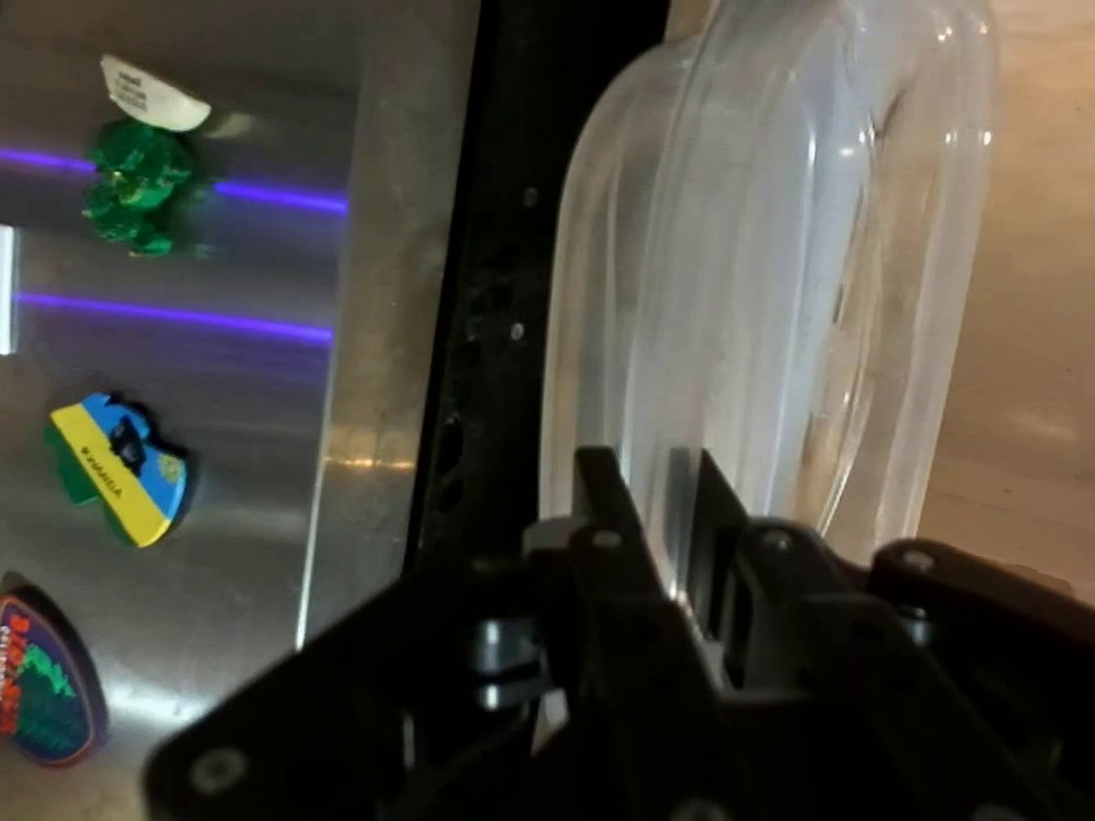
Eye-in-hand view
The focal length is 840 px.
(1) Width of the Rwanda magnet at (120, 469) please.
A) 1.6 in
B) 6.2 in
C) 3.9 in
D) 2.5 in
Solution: D)
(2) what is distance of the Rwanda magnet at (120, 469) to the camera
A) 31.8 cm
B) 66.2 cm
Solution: A)
